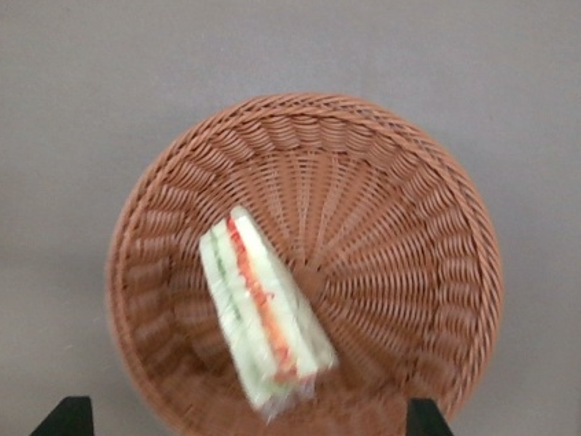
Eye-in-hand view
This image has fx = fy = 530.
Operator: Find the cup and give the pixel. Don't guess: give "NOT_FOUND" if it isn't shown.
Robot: NOT_FOUND
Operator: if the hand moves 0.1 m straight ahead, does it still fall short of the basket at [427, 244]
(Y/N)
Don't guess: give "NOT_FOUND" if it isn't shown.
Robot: Y.
